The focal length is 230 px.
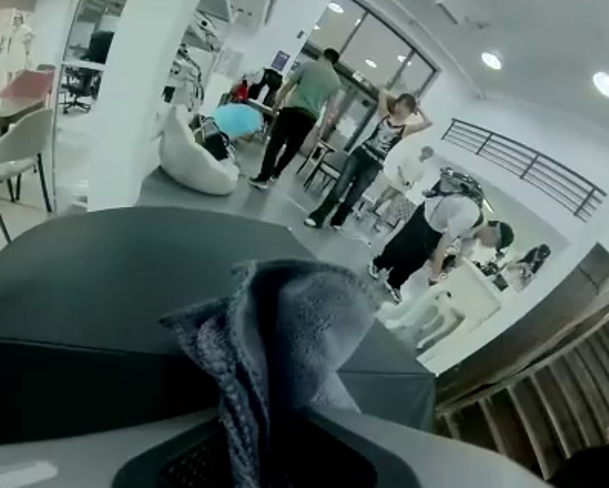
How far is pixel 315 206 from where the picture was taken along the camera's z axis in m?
3.184

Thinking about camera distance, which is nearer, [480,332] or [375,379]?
[375,379]

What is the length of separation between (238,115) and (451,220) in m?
3.226

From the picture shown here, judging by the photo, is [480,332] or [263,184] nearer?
[480,332]

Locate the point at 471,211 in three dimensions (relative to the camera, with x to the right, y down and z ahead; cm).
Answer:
(142.0, -32.2, 182.4)

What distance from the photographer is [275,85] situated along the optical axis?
16.943 ft

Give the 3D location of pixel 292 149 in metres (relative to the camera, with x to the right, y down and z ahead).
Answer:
(-0.125, -1.086, 2.653)

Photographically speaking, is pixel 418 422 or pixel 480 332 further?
pixel 480 332

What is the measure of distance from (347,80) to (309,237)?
19.063 ft

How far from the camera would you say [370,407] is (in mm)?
140

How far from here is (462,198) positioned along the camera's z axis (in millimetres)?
1873

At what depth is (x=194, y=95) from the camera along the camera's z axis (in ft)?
6.442

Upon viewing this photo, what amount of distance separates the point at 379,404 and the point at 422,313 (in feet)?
5.608

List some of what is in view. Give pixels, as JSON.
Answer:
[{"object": "cloth", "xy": [281, 341]}]

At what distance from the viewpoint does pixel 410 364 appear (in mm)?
198

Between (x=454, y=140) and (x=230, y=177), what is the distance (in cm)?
724.5

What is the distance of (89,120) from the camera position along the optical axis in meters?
1.161

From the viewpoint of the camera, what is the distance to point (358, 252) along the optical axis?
2732mm
